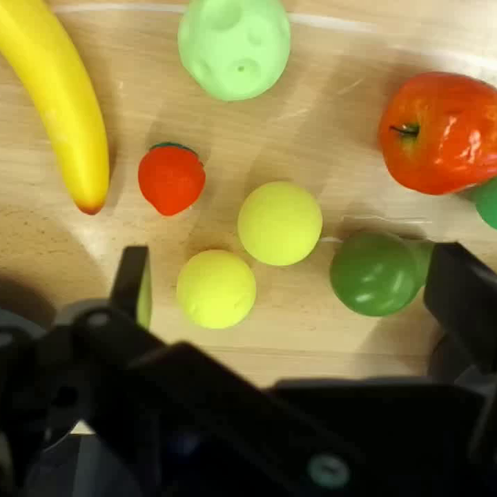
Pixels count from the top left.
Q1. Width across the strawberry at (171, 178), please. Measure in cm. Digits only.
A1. 4.5

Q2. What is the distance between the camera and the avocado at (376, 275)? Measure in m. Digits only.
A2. 0.370

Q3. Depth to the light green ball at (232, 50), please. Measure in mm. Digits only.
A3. 281

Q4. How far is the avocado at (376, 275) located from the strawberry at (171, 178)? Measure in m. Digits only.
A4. 0.167

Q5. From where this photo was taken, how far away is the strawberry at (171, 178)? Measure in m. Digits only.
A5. 0.320

